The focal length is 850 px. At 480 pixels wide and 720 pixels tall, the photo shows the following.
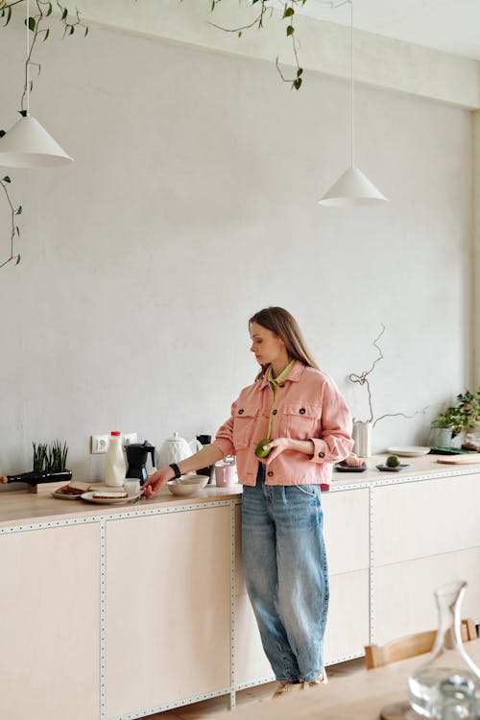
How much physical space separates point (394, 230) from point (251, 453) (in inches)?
76.2

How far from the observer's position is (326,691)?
5.46ft

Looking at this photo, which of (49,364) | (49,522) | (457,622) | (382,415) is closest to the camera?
(457,622)

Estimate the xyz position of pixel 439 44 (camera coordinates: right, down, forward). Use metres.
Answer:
(1.08, -1.71, 4.61)

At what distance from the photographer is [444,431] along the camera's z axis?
4.67 meters

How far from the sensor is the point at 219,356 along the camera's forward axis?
13.0 ft

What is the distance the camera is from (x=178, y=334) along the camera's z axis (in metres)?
3.82

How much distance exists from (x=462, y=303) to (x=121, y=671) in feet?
9.65

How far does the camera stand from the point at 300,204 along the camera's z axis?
422cm

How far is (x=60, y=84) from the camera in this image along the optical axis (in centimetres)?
350

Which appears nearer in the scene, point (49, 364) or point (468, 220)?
point (49, 364)

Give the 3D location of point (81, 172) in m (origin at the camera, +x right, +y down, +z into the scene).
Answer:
(-0.66, -0.79, 3.55)

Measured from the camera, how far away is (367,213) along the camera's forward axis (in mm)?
4496

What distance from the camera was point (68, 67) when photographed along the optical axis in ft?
11.5

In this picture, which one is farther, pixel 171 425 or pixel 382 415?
pixel 382 415

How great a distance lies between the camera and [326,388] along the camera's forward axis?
3.15 meters

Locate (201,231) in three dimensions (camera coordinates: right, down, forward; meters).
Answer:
(-0.18, -0.59, 3.89)

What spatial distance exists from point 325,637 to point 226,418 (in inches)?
42.2

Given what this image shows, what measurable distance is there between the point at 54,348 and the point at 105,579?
999 mm

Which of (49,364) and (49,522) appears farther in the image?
(49,364)

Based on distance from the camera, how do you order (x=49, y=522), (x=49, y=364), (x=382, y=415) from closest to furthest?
(x=49, y=522), (x=49, y=364), (x=382, y=415)

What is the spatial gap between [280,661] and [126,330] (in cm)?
150

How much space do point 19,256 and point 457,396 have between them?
267cm
